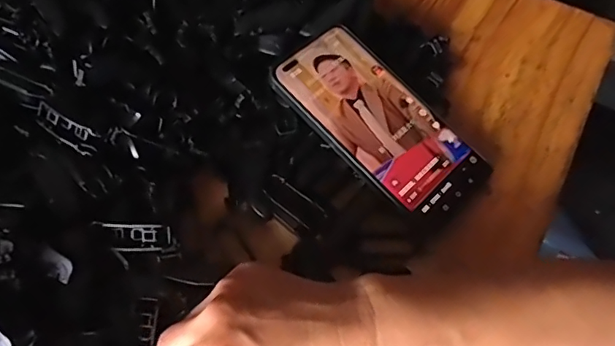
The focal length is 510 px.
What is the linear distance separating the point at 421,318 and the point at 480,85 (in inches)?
9.39

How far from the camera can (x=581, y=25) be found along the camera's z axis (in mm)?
461

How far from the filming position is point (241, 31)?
39.2 cm

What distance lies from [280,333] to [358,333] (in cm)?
3.8

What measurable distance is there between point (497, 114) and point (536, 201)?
0.08 meters

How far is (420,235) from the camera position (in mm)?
345

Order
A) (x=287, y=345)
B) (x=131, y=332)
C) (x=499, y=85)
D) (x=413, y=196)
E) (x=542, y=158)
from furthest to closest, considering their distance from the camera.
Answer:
(x=499, y=85)
(x=542, y=158)
(x=413, y=196)
(x=131, y=332)
(x=287, y=345)

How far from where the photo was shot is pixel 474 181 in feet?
1.19

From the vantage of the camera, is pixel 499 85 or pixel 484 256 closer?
pixel 484 256

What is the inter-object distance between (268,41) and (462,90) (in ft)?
0.53

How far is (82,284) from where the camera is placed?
0.975ft

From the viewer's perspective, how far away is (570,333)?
27.6cm

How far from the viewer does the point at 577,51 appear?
1.468 ft

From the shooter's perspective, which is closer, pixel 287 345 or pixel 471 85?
pixel 287 345

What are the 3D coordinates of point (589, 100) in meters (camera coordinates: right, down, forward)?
(0.230, -0.059, 0.413)

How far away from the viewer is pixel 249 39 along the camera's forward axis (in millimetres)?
390

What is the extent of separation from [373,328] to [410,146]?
0.497ft

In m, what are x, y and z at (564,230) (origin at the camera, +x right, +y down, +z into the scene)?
(0.300, 0.067, 0.592)

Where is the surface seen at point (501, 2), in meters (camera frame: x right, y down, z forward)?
(0.180, -0.159, 0.472)

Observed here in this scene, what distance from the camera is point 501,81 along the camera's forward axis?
1.402 feet

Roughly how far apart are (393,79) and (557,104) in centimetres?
14.5

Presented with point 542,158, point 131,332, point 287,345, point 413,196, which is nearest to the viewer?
point 287,345

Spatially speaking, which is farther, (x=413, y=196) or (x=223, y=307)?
(x=413, y=196)
